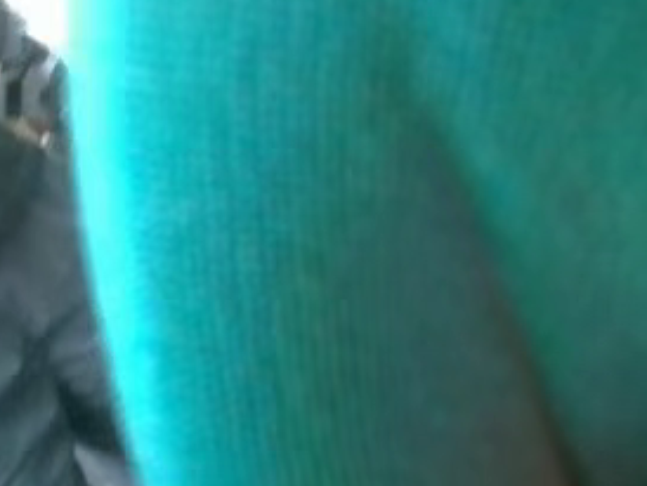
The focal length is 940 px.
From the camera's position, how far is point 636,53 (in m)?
0.048

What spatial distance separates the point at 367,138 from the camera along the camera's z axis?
0.158ft

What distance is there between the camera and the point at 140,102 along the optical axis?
0.048 metres

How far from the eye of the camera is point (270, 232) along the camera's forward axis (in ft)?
0.158

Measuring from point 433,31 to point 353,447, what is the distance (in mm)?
22

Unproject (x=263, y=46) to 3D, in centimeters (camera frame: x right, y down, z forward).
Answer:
(-0.3, -1.0, 4.7)

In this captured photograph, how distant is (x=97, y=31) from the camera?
48mm

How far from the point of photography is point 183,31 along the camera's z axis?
0.153 ft

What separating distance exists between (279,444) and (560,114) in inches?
0.92

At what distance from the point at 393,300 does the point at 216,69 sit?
15mm

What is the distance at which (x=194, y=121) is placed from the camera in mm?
47

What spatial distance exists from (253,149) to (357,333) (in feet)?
0.036

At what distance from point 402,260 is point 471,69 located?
1.1 centimetres

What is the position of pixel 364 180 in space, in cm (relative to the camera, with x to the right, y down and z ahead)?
(0.2, -0.3, 4.8)

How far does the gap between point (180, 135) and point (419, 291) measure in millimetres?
15

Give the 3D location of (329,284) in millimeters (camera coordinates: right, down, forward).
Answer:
(0, 2, 49)

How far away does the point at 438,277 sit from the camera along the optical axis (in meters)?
0.051

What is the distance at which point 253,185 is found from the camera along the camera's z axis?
4.8 cm
